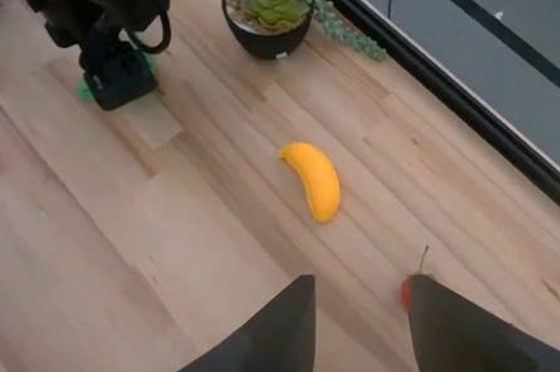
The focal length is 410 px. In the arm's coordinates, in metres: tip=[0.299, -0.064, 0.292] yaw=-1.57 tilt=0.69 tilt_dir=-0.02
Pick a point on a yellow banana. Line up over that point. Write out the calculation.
Yellow banana: pixel (302, 156)
Spot straight below the gripper: (332, 338)
Gap right in the image ≈ -0.034 m
Gap up in the image ≈ 0.182 m
Image right, in the arm's axes = (cos(yaw), sin(yaw)) = (cos(-1.57), sin(-1.57)) = (0.001, -1.000)
Image up, in the arm's axes = (-sin(yaw), cos(yaw)) = (1.000, 0.001)
Move = gap right × image right + gap up × image up = -0.034 × (0.001, -1.000) + 0.182 × (1.000, 0.001) = (0.182, 0.034) m
Target = tip + move = (0.299, -0.064) + (0.182, 0.034) = (0.481, -0.030) m
Distance to move = √(0.182² + 0.034²) = 0.185 m
Already lined up (within 0.02 m)? 0.185 ≥ 0.02, so no
